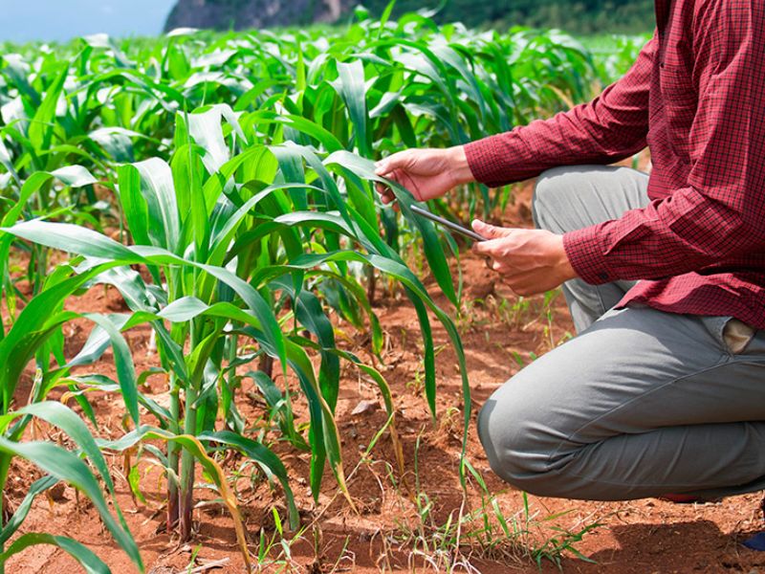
[request] Which sits in front relative to the camera, the shirt cuff @ column 587, row 255 or pixel column 512, row 344?
[reply] The shirt cuff @ column 587, row 255
[request] Guess how far the plant stem @ column 187, row 465 is from the lens.
[reply] Roughly 227cm
[request] In this photo, does pixel column 611, row 267 lie less than 100cm from the point the shot was taken from? Write 1 for yes and 0 for no.
[reply] 0
[request] So how far away from us is pixel column 156, row 187 in this picture?
[reply] Roughly 226cm
[request] What distance is pixel column 545, row 323 from the camera at?
[reply] Roughly 342cm
[request] Estimate the distance that separates the plant stem @ column 187, row 465 and the shirt cuff @ column 587, row 255.
[reply] Roughly 73cm
[request] I'd like to know the distance between pixel column 156, row 187 and pixel column 545, row 323.
[reply] Roughly 140cm
